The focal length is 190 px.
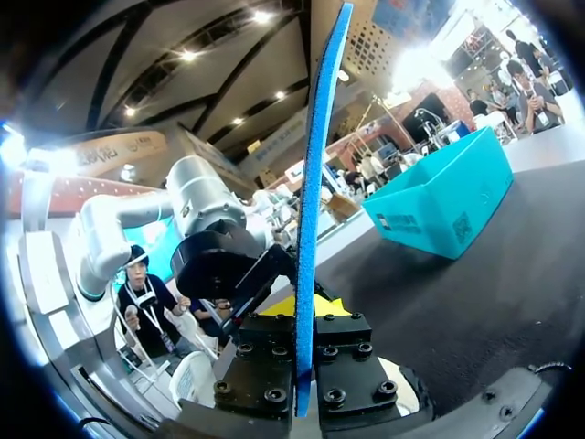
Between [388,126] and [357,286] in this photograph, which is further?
[388,126]

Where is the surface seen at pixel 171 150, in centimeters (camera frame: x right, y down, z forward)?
(-386.8, -214.3, 424.6)

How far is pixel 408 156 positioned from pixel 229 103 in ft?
17.19

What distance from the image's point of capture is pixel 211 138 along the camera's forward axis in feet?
18.00

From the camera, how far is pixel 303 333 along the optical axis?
2.51 inches

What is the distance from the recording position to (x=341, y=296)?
16.94 inches

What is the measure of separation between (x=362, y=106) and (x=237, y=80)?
4.02 m

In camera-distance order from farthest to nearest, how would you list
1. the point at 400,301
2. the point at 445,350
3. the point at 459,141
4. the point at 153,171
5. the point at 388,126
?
the point at 388,126
the point at 153,171
the point at 459,141
the point at 400,301
the point at 445,350

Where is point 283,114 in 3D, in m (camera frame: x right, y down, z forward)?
(-0.814, -4.081, 6.277)

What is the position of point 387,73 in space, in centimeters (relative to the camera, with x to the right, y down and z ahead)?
(242.9, -452.0, 403.9)

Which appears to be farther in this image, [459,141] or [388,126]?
[388,126]

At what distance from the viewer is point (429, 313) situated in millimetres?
202

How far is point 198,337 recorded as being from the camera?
129.9cm

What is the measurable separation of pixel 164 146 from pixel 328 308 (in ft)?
20.79

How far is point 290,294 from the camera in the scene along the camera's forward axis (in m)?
0.70

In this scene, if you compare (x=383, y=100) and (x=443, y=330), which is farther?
(x=383, y=100)

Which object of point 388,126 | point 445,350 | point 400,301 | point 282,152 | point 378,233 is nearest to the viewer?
point 445,350

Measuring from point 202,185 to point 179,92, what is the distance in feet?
19.75

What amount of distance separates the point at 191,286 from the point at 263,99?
6732 mm

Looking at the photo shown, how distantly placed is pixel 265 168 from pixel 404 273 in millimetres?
6829

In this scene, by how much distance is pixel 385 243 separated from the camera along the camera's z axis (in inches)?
21.68

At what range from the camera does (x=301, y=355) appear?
0.209ft

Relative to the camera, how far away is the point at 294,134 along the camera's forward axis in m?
6.25
